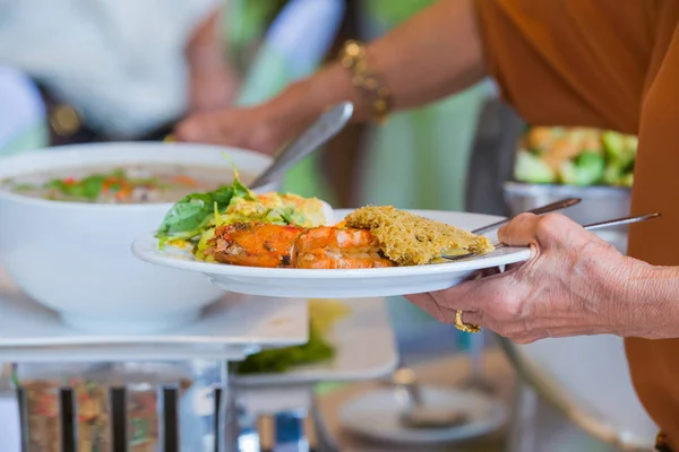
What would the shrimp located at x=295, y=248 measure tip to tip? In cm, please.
The longest visible dimension of the shrimp located at x=295, y=248 is 12.1 cm.
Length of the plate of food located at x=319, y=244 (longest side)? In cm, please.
Along its longest axis, the plate of food located at x=319, y=244 measures 25.9 cm.
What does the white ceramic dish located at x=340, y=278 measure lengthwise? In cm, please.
The longest visible dimension of the white ceramic dish located at x=340, y=278 is 24.9 cm.
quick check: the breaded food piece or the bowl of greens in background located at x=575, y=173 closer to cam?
Comparing the breaded food piece with the bowl of greens in background located at x=575, y=173, the nearer to the camera is the breaded food piece.
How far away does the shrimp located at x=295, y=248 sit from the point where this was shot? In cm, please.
The estimated depth of the shrimp located at x=295, y=248 from the camera is 93.3 cm.
